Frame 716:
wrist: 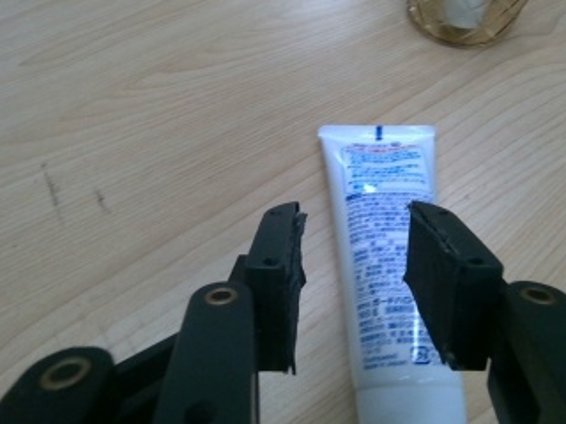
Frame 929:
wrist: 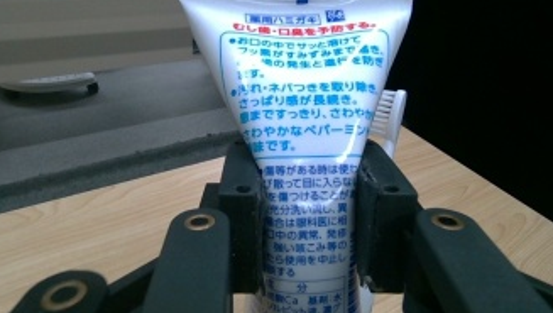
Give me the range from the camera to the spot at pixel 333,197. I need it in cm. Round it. 9 centimeters.
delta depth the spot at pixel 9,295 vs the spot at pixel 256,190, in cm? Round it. 21 centimeters.
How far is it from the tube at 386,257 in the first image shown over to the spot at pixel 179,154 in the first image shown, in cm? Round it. 13 centimeters.
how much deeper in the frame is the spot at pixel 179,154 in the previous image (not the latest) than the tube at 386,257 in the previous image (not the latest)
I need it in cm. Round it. 5 centimeters.
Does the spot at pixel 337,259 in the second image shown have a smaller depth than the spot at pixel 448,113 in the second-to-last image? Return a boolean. True
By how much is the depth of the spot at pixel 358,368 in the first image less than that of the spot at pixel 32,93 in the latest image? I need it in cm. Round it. 142 centimeters.
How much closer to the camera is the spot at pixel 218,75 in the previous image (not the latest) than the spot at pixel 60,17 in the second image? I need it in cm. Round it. 81 centimeters.
